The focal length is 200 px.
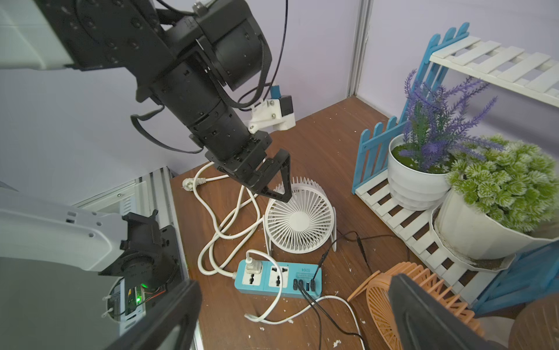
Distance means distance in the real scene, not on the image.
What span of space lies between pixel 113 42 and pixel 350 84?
793 millimetres

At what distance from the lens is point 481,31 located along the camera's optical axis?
417 millimetres

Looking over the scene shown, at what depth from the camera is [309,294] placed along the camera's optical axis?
33.6 centimetres

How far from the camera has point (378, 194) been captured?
45.8 cm

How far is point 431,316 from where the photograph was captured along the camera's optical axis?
0.067 meters

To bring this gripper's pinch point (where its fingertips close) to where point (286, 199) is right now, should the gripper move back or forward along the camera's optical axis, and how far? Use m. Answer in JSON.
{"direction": "forward", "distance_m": 0.209}

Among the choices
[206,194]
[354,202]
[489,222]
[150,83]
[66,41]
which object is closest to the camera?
[66,41]

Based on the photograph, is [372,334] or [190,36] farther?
[372,334]

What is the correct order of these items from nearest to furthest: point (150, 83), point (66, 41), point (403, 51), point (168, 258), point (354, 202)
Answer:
point (66, 41)
point (150, 83)
point (168, 258)
point (354, 202)
point (403, 51)

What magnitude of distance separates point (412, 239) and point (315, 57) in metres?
0.578

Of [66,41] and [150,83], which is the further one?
[150,83]

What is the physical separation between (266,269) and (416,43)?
2.160 feet

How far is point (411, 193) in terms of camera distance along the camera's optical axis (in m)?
0.380

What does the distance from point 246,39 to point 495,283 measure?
0.516m

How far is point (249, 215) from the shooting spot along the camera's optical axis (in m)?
0.480

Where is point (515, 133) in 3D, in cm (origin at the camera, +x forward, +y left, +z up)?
(45.0, -53.4, 9.3)

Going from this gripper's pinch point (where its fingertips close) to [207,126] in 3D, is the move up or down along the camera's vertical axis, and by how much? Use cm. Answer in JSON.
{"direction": "up", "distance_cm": 10.5}

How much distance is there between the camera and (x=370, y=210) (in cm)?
45.9

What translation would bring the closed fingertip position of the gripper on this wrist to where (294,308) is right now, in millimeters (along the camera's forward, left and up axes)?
(259, -19, -171)

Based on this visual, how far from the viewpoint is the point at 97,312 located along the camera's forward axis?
0.385 m

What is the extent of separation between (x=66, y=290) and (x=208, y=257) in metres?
0.307

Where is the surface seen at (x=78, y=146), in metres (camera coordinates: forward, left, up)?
(0.487, 0.513, 0.069)

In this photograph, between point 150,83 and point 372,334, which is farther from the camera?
point 372,334

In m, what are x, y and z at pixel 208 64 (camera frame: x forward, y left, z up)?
(0.205, 0.079, 0.109)

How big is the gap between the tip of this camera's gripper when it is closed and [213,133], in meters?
0.193

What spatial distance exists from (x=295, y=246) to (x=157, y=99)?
0.301 m

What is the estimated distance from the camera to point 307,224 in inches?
14.52
